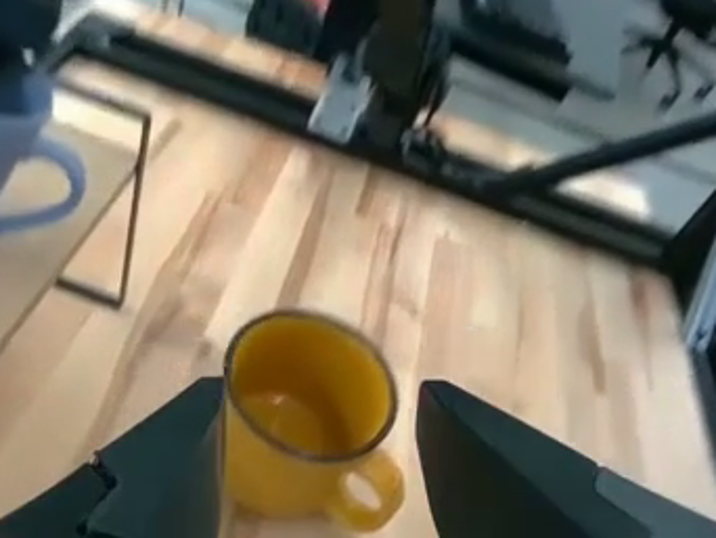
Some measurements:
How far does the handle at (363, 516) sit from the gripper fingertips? Approx. 0.362 metres.
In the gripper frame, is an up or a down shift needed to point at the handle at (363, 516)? Down.
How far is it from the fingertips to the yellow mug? Approx. 0.407 metres.
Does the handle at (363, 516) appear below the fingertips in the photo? Yes.
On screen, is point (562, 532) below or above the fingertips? Below.
